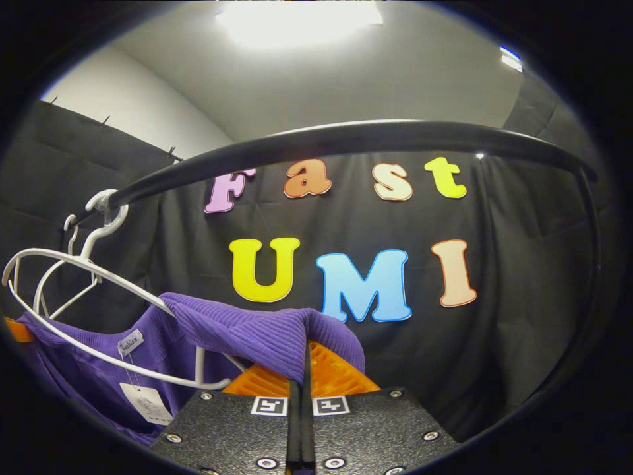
Query: Please report the distance between the lens and the spot at (442, 322).
Result: The spot at (442, 322) sits about 0.647 m away.
Query: How far is the spot at (237, 291) from me, looking through this camera?
Result: The spot at (237, 291) sits about 0.784 m away.
Query: Does the camera see the spot at (426, 190) from a shorter distance than the spot at (333, 292)? Return a boolean.
Result: False
